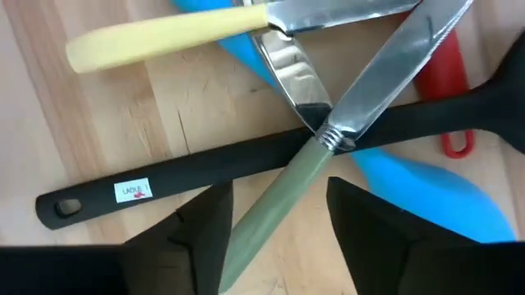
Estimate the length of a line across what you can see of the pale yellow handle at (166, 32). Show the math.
Real size ≈ 1.6 cm
Edge pixels: (163, 17), (171, 51)
Apparent size = √((171 - 163)² + (51 - 17)²) = 35 px
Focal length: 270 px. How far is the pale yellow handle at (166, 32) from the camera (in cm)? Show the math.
Distance = focal length × real size / apparent size = 270 × 1.6 / 35 = 12.3 cm
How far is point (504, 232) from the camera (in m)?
0.140
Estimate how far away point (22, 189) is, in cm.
17.4
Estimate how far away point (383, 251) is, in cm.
6.7
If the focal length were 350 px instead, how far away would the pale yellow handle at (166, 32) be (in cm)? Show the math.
Distance = focal length × real size / apparent size = 350 × 1.6 / 35 = 16.0 cm
